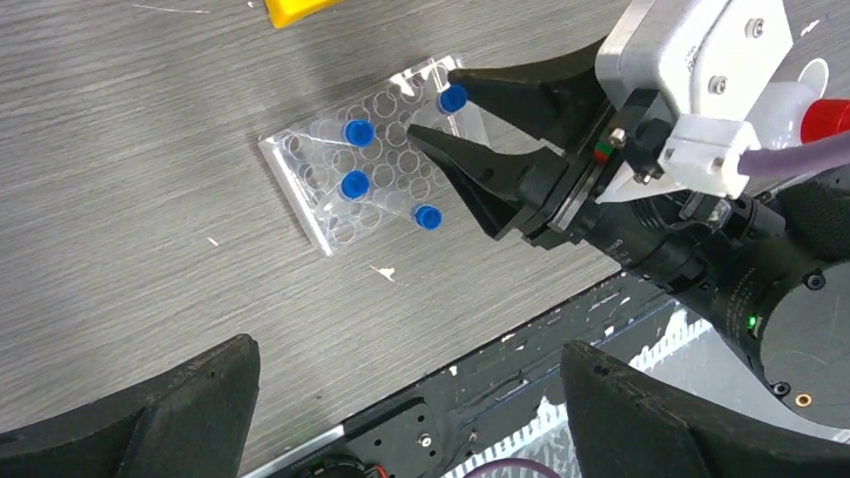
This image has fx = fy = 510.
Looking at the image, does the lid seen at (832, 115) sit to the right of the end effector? Yes
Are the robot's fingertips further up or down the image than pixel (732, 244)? Down
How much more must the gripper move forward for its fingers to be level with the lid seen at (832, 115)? Approx. 8.8 in
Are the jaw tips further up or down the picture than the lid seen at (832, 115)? Down
